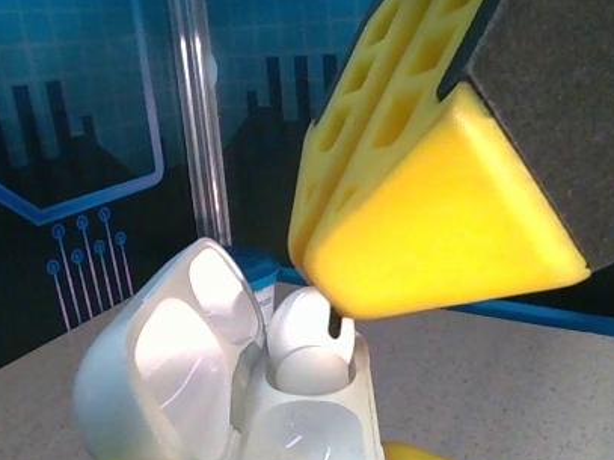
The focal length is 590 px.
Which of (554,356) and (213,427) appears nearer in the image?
(213,427)

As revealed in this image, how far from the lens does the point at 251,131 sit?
858 mm

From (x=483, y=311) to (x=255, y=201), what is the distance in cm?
37.0

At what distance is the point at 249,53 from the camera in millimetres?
819

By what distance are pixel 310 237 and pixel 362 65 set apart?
3.9cm

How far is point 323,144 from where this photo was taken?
11.7cm

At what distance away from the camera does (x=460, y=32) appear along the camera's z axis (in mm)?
84

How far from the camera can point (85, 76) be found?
716 mm

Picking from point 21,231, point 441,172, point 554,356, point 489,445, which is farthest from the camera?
point 21,231

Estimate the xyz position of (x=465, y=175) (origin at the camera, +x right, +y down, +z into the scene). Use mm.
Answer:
(21, -7, 79)

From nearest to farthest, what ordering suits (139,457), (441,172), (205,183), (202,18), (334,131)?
1. (139,457)
2. (441,172)
3. (334,131)
4. (202,18)
5. (205,183)

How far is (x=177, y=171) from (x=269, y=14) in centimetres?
25.8

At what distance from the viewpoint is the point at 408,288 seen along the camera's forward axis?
9.2cm

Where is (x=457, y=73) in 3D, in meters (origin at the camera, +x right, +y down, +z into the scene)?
(0.019, -0.020, 0.077)

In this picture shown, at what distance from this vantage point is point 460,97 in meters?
0.076

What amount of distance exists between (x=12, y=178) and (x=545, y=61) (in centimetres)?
67.0

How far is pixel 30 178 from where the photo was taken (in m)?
0.664

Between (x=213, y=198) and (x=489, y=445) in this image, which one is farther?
(x=213, y=198)

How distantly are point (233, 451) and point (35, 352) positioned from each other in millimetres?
685

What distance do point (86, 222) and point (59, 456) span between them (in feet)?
1.069

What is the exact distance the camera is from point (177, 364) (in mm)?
72

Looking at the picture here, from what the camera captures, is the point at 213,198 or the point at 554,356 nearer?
the point at 554,356

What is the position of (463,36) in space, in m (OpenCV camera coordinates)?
(0.021, -0.026, 0.081)
